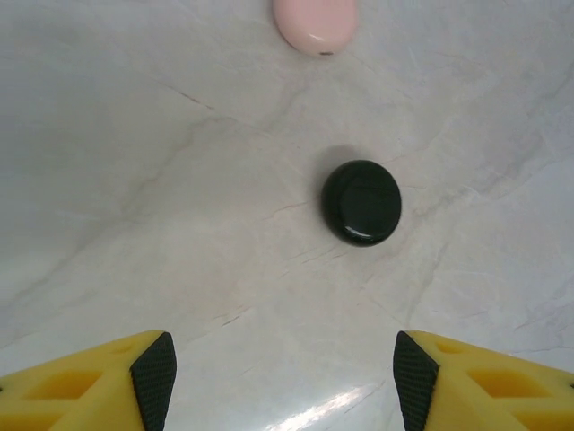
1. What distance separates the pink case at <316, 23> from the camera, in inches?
Roughly 7.6 in
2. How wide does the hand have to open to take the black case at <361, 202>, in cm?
Roughly 4.7 cm
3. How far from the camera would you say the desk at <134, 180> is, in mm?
Roughly 167 mm
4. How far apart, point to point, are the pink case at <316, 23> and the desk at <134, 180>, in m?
Roughly 0.129 m
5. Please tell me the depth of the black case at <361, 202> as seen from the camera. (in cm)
Roughly 19.1 cm
